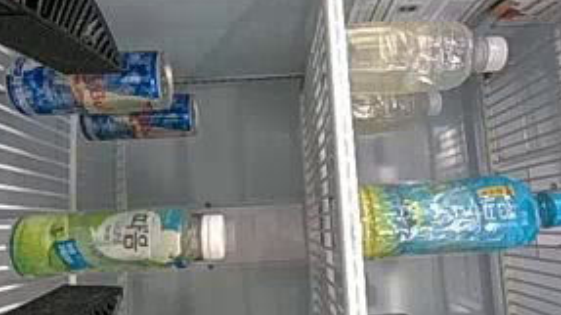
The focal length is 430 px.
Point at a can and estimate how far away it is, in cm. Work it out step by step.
Location: (172, 122)
Endpoints: (80, 123), (195, 114)
Apparent span = sqrt((195 - 80)**2 + (123 - 114)**2) = 115 px
Real span ~ 13.5 cm
Distance from the camera = focal length * real span / apparent span = 430 * 13.5 / 115 = 50.5 cm
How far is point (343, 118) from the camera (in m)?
0.305
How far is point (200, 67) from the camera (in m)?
0.590
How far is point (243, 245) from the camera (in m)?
0.637
